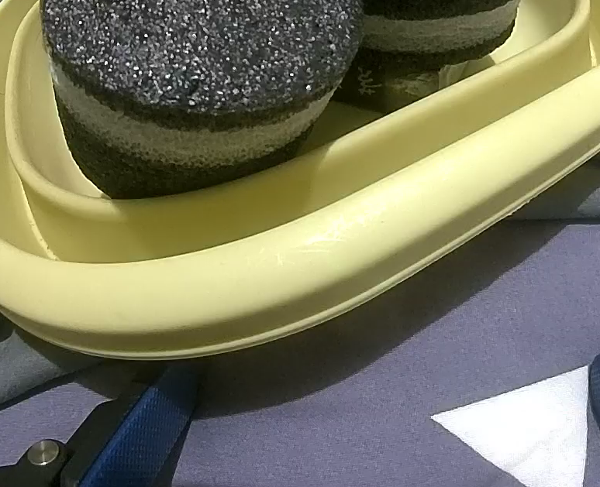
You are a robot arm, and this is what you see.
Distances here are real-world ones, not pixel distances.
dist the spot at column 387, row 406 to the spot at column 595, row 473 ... 0.051 m
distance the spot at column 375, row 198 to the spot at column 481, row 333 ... 0.053 m
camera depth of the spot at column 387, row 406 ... 0.102 m
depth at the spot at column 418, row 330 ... 0.111 m
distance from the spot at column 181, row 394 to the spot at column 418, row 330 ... 0.057 m
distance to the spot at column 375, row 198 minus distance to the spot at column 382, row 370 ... -0.031 m
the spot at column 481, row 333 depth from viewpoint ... 0.108 m
